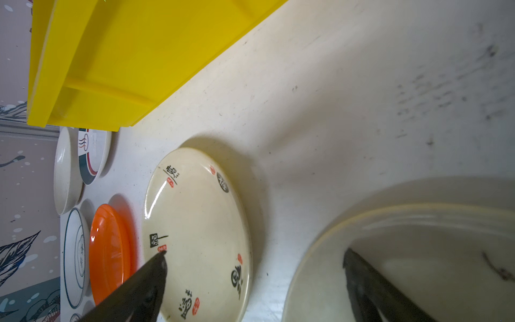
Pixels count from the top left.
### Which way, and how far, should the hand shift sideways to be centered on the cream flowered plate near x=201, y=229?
left: 5.0 cm

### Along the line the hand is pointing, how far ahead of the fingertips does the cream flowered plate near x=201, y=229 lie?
6.2 cm

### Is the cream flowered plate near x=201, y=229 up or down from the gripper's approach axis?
down

